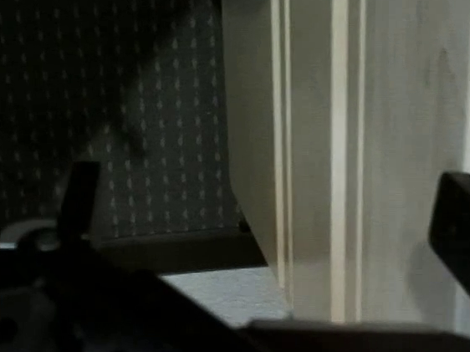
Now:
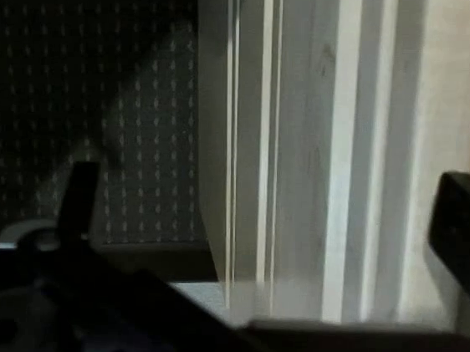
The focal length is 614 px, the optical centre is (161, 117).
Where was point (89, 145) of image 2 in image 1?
[108, 133]
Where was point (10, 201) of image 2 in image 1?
[29, 198]
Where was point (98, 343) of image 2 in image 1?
on the gripper
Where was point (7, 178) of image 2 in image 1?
[25, 173]
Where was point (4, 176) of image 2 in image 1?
[22, 171]
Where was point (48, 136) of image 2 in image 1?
[66, 126]
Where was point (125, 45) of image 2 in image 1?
[143, 25]
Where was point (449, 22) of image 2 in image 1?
out of view
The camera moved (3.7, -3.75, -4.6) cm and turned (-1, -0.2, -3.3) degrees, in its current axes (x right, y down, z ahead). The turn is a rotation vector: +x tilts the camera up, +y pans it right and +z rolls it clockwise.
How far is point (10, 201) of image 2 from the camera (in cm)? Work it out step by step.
Same point in image 1: (29, 198)
Lens distortion: small
Corrected for the turn = (29, 198) rotated by (1, 0.2, 3.3) degrees = (27, 179)
Parallax in y = 179 - 201 = -22 px
Pixels from centre = 179 - 117 = 62 px
Depth = (focal length * move down - pixels from centre * move ahead) / parallax = (614 * (-3.75) - 62 * (-4.6)) / (-22) = (-2302.5 - (-285.2)) / (-22) = -2017.3 / (-22) = 91.7 cm
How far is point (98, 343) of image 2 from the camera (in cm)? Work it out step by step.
Same point in image 1: it moves with the camera, so can't triangulate
Depth by eye: about 9.4 cm
